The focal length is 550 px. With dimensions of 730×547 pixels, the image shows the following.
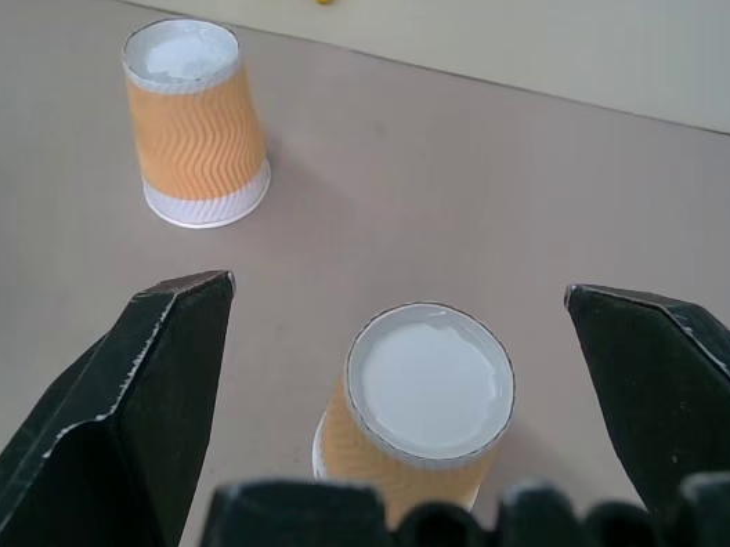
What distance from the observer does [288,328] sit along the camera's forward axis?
0.267 metres

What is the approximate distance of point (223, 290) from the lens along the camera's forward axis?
0.305 ft

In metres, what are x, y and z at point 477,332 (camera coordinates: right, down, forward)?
(0.036, 0.019, 0.174)

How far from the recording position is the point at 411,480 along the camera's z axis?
0.157m

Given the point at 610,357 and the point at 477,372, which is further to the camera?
the point at 477,372

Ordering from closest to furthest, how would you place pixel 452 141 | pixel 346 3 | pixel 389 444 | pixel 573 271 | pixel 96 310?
pixel 389 444 < pixel 96 310 < pixel 573 271 < pixel 452 141 < pixel 346 3

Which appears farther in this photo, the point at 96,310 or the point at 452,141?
the point at 452,141

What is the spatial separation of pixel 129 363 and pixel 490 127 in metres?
0.343

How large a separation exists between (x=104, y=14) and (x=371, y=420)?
15.11 inches

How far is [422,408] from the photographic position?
15.7 cm

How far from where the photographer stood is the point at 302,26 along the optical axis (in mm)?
408

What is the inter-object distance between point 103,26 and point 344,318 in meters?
0.288

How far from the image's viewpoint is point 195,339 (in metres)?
0.078

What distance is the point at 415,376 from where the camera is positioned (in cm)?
16.3

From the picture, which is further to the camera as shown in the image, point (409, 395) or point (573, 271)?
point (573, 271)

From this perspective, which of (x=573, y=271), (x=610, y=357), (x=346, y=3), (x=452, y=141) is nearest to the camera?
(x=610, y=357)

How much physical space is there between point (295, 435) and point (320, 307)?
66 millimetres

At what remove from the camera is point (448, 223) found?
0.316 m

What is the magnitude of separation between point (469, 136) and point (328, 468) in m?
0.240

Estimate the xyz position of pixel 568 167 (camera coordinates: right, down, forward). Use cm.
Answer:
(13.3, -6.9, 35.4)

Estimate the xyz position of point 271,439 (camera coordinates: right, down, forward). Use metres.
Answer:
(-0.040, 0.071, 0.235)

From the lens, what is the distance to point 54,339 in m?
0.250
